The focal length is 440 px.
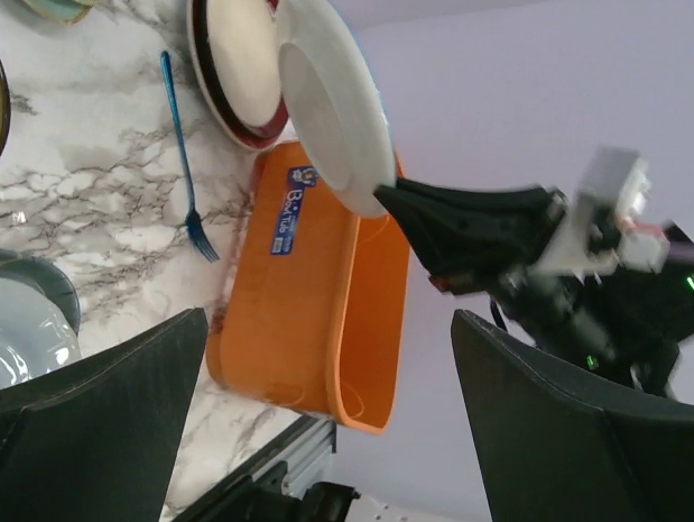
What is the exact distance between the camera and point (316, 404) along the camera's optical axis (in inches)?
17.54

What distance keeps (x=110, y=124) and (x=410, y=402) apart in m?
0.675

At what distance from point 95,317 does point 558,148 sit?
724 millimetres

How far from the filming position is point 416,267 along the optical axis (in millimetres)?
819

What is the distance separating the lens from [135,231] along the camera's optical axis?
398mm

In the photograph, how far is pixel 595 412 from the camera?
0.211ft

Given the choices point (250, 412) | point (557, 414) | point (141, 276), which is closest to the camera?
point (557, 414)

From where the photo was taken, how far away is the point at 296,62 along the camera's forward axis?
37.0 cm

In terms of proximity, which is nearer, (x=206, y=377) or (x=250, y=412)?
(x=206, y=377)

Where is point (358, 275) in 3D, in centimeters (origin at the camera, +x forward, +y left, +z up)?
(74.9, -1.9, -2.5)

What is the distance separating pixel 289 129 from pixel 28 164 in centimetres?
42.6

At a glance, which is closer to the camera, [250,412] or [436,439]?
[250,412]

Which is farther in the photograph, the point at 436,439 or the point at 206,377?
the point at 436,439

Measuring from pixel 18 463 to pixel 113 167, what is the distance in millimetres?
360

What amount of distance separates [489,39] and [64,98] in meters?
0.701

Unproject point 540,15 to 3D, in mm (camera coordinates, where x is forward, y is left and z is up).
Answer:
(750, -333, 421)

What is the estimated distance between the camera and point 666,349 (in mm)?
309

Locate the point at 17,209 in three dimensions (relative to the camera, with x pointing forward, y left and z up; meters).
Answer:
(0.300, 0.228, 0.036)

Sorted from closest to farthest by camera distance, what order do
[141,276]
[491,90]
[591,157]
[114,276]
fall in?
[114,276]
[141,276]
[591,157]
[491,90]

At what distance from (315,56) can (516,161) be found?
0.541 metres

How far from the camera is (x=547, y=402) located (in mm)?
79

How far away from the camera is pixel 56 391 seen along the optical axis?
0.081m

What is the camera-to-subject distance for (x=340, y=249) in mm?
469
